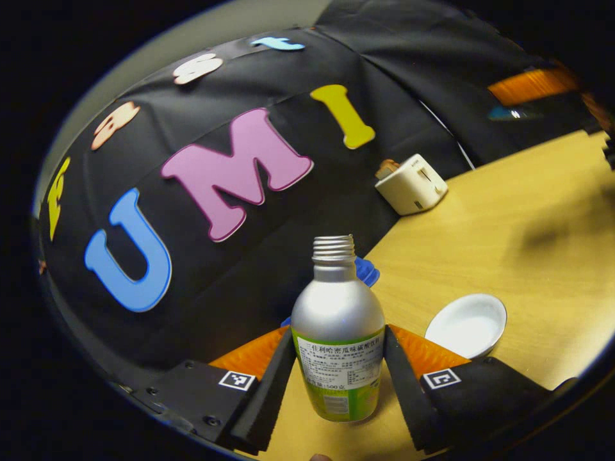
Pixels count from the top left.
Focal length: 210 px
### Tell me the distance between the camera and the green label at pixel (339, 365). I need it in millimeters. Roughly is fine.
87 mm

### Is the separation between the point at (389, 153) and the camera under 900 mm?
yes

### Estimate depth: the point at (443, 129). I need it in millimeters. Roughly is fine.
524 mm

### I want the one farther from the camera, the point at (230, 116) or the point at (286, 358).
the point at (230, 116)

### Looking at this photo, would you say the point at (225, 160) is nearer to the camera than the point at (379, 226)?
yes

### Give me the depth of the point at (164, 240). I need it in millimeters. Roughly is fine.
452 mm

